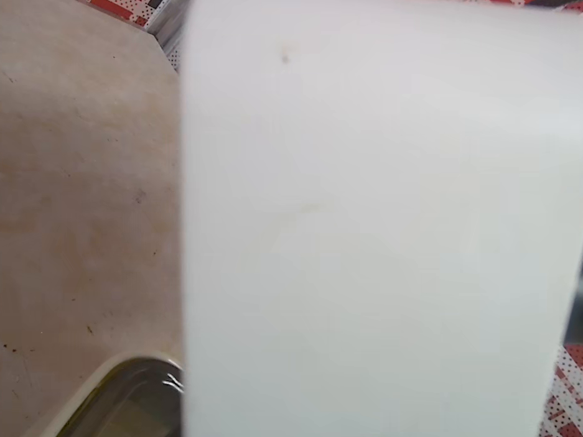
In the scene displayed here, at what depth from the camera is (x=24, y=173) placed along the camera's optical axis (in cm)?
36.3

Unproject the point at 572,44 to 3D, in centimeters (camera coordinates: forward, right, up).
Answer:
(4.9, 3.6, 2.1)

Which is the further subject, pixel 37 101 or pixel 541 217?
pixel 37 101

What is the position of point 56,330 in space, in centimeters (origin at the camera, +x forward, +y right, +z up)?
(30.5, -15.3, -6.9)

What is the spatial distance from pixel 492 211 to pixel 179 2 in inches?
30.12

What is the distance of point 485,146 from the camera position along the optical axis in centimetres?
4.9

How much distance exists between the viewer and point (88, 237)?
0.369 metres

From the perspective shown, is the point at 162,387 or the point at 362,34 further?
the point at 162,387

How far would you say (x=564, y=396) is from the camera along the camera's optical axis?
1.620 ft

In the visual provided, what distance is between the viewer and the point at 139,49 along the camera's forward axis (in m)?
0.634

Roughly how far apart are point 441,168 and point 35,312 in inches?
12.56

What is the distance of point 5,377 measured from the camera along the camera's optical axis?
0.270 metres

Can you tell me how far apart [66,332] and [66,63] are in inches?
12.06

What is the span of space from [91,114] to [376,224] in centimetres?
47.8

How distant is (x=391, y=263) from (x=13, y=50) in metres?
0.501

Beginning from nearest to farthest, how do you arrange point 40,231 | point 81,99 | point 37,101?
point 40,231
point 37,101
point 81,99

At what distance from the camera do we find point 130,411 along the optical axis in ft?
0.755

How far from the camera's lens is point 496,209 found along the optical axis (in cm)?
5.1

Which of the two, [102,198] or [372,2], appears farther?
[102,198]

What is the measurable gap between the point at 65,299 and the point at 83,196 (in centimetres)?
10.1

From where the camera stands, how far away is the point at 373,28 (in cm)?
5.0

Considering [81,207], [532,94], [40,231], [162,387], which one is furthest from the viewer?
[81,207]

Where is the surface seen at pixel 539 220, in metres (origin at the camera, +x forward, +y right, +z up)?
(0.051, 0.033, 0.000)
